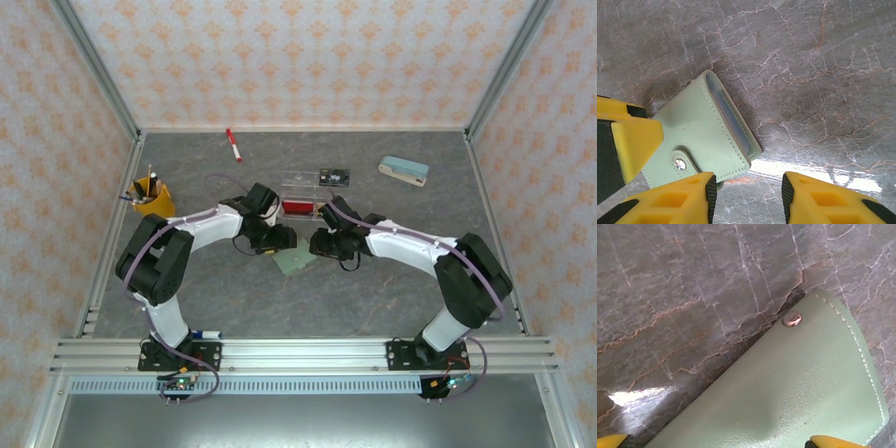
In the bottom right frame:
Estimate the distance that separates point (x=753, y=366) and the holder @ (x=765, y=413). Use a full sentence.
From point (x=753, y=366) to the holder @ (x=765, y=413) it is 1.6 cm.
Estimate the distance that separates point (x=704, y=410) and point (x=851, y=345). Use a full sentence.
From point (x=704, y=410) to point (x=851, y=345) it is 5.6 cm.
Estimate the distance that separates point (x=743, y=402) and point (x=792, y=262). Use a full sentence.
From point (x=743, y=402) to point (x=792, y=262) it is 5.2 cm.
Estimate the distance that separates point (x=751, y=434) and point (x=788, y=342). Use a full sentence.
From point (x=751, y=434) to point (x=788, y=342) it is 3.3 cm.
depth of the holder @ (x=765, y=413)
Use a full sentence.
Relative to the camera, the holder @ (x=765, y=413) sits at a depth of 10.1 cm.
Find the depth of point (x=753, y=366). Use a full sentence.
Point (x=753, y=366) sits 10.1 cm from the camera.
